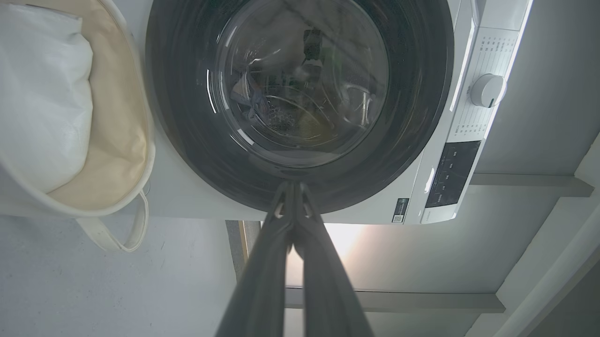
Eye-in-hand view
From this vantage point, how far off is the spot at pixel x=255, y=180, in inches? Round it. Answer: It's about 19 inches away.
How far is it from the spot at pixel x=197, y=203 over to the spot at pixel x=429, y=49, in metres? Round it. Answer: Around 0.56 metres.
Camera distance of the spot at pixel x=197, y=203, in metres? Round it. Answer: The spot at pixel x=197, y=203 sits about 0.55 metres away.
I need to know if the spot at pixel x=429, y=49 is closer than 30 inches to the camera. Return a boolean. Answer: true
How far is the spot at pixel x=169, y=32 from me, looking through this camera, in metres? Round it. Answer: Depth: 0.34 metres.
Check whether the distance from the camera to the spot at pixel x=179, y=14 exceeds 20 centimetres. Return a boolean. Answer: true
